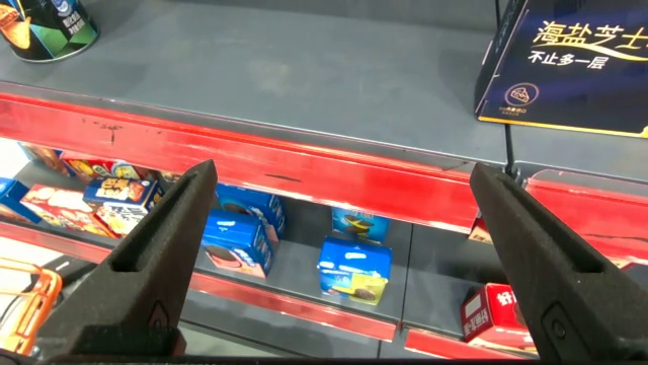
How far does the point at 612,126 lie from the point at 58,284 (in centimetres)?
137.9

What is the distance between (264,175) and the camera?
239mm

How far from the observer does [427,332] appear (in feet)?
1.784

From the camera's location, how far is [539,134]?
21.1cm

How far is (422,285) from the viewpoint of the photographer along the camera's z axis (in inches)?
22.91

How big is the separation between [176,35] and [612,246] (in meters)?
0.362

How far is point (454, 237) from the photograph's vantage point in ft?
2.049

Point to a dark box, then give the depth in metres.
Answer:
(577, 61), 0.176 metres

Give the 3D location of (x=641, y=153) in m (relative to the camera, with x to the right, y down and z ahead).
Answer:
(0.192, -0.016, 0.197)

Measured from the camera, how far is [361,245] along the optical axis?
0.487 m

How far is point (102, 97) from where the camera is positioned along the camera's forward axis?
0.251m

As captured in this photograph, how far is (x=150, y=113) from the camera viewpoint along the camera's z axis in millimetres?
244

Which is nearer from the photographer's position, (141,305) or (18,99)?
(141,305)

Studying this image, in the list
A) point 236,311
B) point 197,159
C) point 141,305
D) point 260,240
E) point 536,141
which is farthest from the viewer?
point 236,311

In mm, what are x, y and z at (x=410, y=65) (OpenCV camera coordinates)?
(69, -90, 257)

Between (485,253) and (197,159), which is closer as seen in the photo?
(197,159)

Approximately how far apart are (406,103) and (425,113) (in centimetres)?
1.5

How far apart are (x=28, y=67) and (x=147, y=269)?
31.0 cm
